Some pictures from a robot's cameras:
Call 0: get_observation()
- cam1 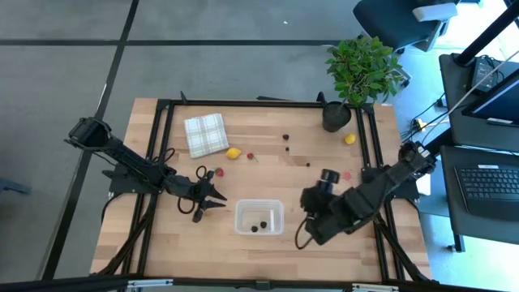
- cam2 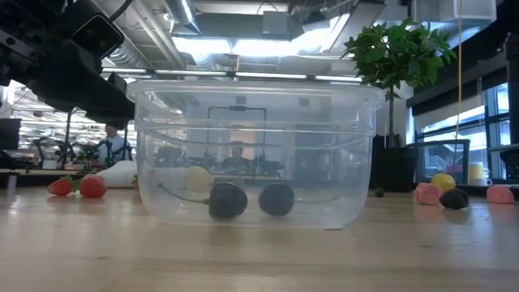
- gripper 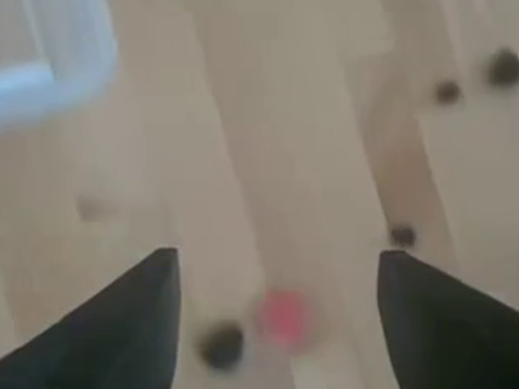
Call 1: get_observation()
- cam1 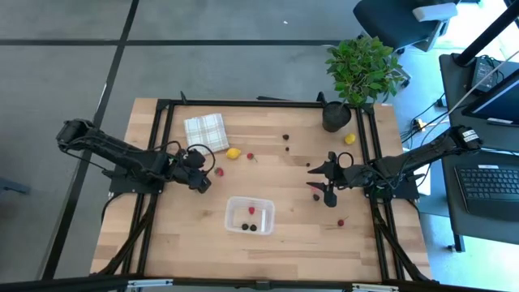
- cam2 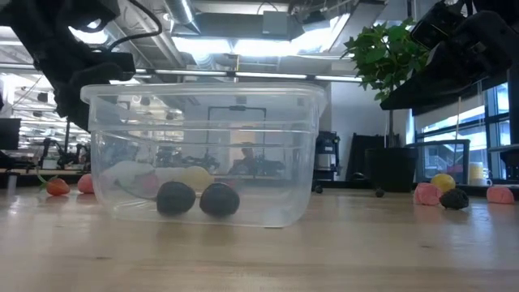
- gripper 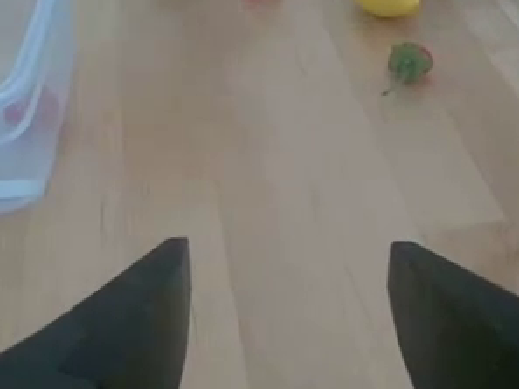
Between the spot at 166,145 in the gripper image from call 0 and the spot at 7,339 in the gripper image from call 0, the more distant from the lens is the spot at 166,145 in the gripper image from call 0.
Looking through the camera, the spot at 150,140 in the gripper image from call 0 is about 30.8 centimetres away.
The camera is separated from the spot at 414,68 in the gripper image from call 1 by 33.4 centimetres.
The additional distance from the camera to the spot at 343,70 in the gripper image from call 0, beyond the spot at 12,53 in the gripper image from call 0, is 7.2 centimetres.
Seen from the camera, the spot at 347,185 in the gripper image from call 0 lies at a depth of 35.0 centimetres.
